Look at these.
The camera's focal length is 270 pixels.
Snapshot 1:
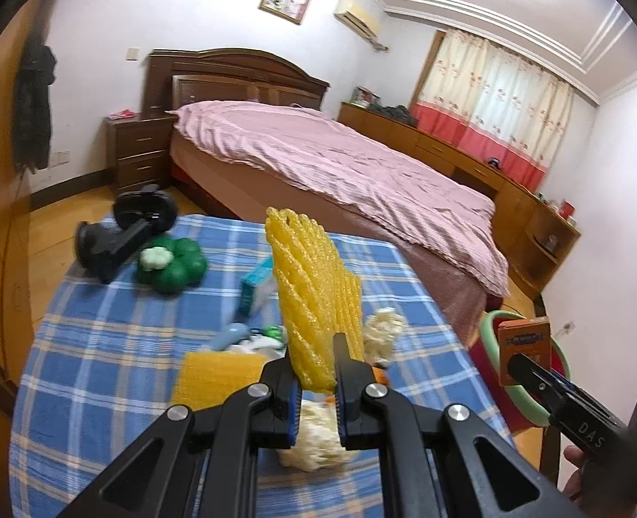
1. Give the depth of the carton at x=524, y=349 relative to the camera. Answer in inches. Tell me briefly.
About 5.7 inches from the camera.
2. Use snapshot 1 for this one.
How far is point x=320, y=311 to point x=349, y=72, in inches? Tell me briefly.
Roughly 147.6 inches in a straight line.
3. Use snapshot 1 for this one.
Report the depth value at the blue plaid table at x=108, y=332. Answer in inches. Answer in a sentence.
It's roughly 8.2 inches from the lens.
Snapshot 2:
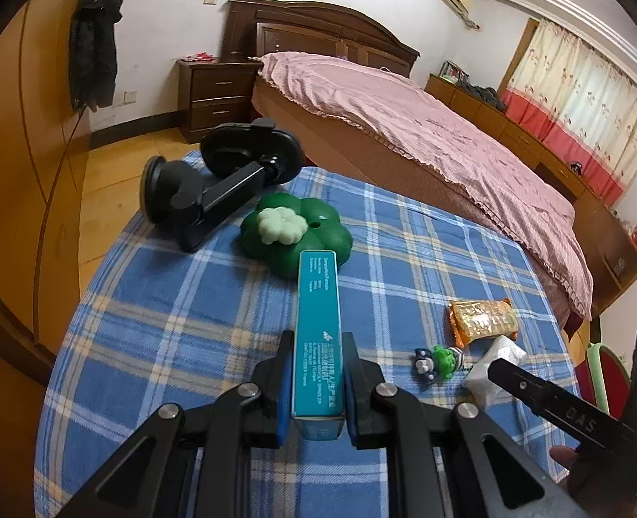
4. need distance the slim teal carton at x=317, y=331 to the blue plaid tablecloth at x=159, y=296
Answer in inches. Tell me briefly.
About 5.3 inches.
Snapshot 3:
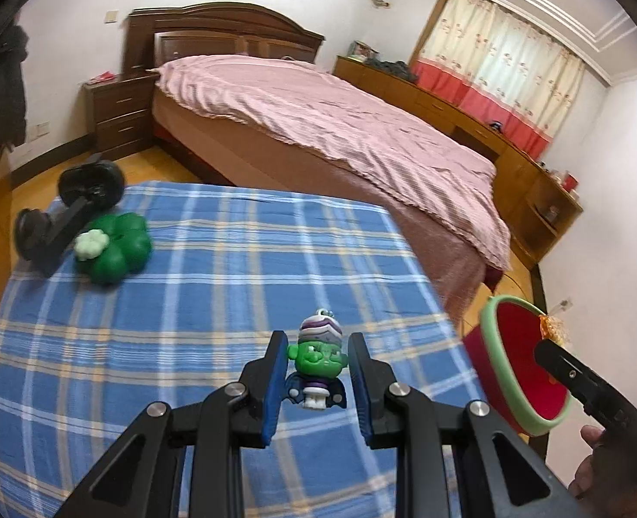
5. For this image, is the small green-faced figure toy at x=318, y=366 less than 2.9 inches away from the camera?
nope
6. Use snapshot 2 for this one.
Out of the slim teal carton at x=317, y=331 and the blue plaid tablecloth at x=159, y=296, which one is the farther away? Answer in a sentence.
The blue plaid tablecloth is the farther one.
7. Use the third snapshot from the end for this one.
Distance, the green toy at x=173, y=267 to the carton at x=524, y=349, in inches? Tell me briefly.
Around 13.9 inches.
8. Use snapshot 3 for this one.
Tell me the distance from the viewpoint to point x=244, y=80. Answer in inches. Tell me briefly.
Close to 49.5 inches.
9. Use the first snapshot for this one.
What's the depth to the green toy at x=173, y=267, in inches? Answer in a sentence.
Its depth is about 10.9 inches.
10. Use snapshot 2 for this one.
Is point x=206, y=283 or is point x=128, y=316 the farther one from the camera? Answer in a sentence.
Point x=206, y=283, it's more distant.
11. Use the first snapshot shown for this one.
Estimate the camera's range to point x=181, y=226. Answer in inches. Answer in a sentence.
The depth is 15.2 inches.
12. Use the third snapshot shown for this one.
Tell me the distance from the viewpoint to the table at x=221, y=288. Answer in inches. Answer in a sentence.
That's 9.9 inches.
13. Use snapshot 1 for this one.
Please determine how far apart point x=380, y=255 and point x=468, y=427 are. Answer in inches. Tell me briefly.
About 17.6 inches.
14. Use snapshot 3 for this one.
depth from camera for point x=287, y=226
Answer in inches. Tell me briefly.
About 13.5 inches from the camera.
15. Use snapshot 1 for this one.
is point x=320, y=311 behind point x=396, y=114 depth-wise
nope
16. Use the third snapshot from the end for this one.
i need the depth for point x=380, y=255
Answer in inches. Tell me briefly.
19.2 inches from the camera.
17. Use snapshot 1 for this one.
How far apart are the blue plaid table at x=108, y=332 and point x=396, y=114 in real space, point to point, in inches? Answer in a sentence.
That's roughly 136.3 inches.
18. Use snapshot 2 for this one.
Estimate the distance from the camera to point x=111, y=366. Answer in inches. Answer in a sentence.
It's 4.9 inches away.
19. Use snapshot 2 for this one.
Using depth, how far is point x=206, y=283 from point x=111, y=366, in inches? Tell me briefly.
Somewhere around 3.8 inches.
